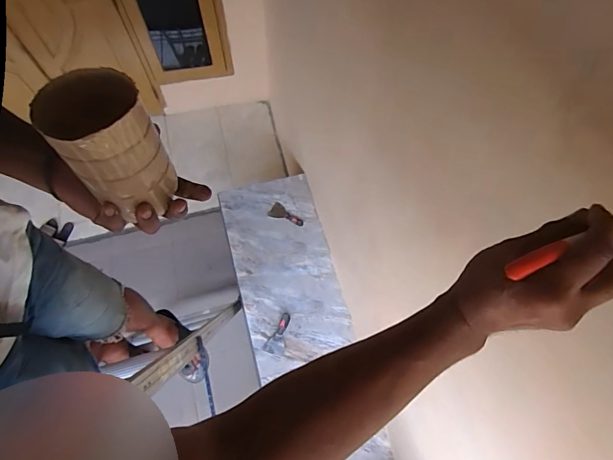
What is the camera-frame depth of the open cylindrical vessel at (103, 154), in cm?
38.4
